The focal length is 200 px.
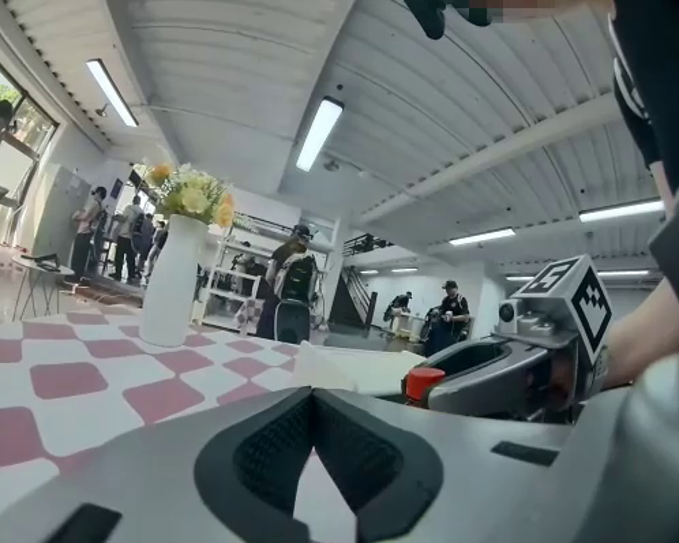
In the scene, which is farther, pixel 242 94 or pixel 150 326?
pixel 242 94

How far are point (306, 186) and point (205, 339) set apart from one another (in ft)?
12.424

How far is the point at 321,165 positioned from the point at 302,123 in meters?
0.955

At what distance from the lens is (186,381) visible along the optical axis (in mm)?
208

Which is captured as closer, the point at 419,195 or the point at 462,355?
the point at 462,355

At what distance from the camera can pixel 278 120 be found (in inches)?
85.16

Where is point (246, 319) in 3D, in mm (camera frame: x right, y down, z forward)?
(-891, 465, 1815)

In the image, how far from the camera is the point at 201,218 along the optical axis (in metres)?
0.321

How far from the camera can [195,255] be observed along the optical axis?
333 millimetres

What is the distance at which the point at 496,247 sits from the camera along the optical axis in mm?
4211

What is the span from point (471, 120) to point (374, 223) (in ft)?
9.781

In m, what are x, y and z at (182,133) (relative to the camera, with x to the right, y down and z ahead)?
(-2.373, -2.205, 2.323)

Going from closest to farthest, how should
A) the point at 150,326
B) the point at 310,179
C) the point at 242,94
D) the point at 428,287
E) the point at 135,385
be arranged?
the point at 135,385 → the point at 150,326 → the point at 242,94 → the point at 310,179 → the point at 428,287

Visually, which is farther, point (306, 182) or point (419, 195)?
point (306, 182)

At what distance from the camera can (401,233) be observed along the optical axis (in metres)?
4.784

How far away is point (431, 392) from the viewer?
131mm

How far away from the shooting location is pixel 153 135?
2.294 meters

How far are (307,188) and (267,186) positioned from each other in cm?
77.9

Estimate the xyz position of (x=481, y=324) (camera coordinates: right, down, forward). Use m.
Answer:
(3.749, 1.330, 4.815)

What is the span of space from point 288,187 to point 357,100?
2401 millimetres

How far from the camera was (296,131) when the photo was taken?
6.895 feet

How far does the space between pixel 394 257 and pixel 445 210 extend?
181.7cm

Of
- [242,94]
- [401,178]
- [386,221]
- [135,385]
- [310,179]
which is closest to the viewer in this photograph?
[135,385]
